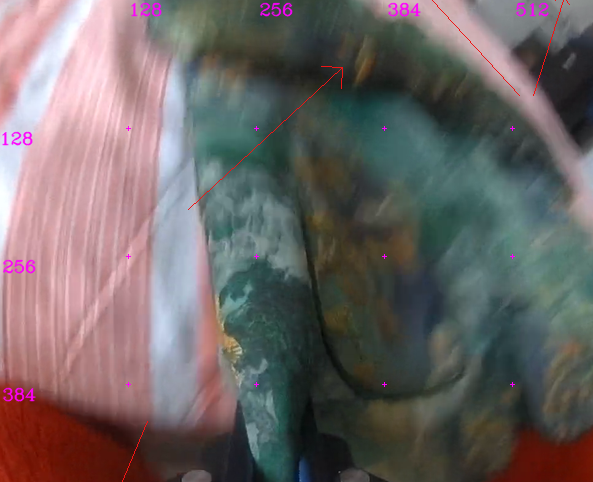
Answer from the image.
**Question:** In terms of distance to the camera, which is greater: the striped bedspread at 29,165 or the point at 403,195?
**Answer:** The striped bedspread at 29,165.

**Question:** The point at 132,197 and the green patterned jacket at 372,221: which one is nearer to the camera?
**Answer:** The green patterned jacket at 372,221.

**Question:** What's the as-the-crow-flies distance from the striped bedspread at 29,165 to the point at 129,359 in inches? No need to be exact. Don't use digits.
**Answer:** Five inches.

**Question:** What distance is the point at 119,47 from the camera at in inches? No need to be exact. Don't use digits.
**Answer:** Ten inches.

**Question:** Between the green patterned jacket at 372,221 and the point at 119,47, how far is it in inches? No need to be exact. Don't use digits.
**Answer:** Ten inches.

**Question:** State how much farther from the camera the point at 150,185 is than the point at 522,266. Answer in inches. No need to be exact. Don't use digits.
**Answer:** Three inches.

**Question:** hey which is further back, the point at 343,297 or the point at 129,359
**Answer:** The point at 129,359.

